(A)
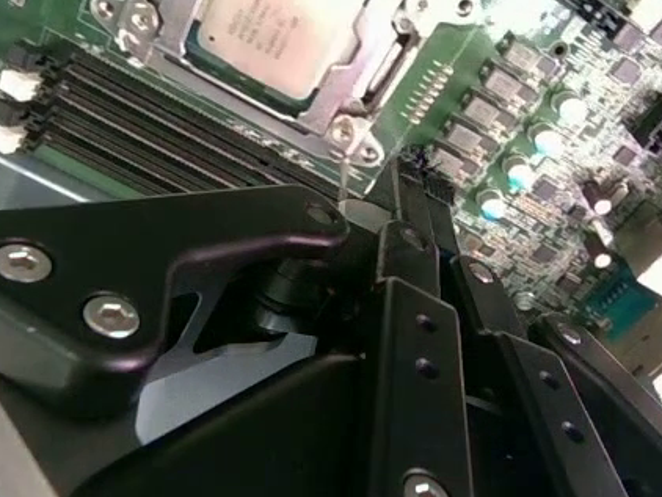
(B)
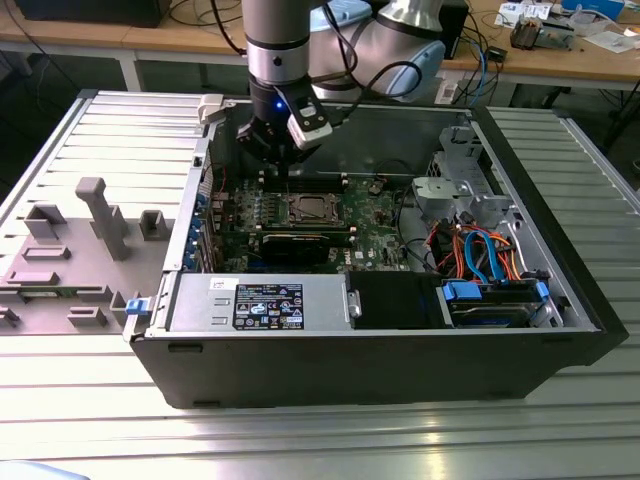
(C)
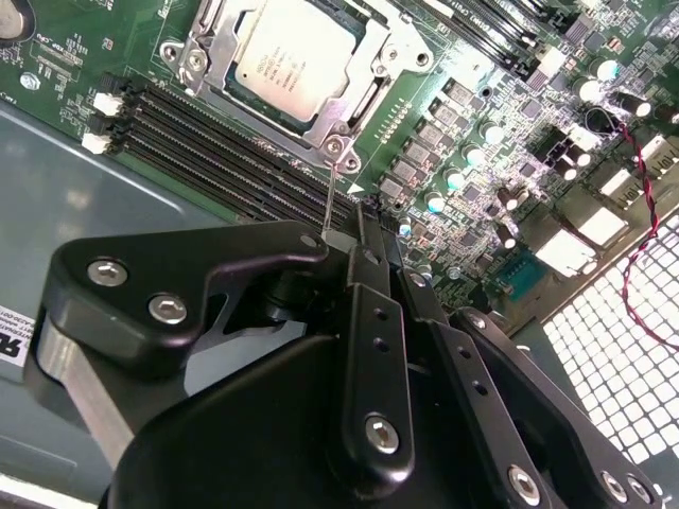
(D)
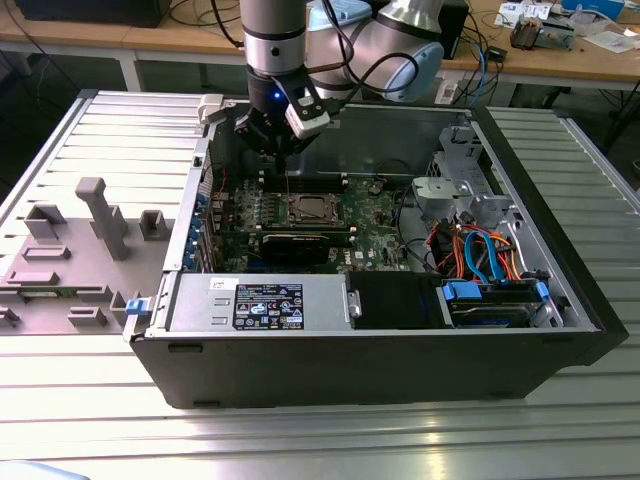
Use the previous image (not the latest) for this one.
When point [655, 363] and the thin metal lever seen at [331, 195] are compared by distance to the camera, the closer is point [655, 363].
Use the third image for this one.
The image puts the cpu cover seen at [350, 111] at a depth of 0.186 meters.
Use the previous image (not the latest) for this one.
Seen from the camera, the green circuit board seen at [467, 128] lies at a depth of 0.193 meters.
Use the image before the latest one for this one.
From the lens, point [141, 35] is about 0.180 meters away.
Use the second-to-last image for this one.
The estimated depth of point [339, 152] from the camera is 0.198 meters.
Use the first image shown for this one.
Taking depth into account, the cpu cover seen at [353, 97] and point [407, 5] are 0.033 meters apart.
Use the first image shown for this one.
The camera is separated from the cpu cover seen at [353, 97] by 0.196 meters.
